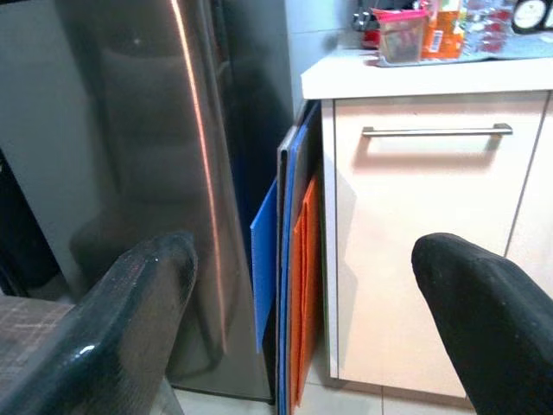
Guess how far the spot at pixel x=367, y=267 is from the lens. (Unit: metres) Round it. Maybe 0.67 metres.
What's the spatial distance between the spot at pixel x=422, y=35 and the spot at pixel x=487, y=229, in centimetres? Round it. It comes to 32 centimetres.
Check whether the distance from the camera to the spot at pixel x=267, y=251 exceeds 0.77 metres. No.
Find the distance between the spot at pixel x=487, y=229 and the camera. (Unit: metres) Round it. Maybe 0.58 metres.
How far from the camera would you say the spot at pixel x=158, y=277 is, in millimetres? I'd estimate 75 millimetres.
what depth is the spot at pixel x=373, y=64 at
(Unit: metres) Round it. Approximately 0.56 metres.
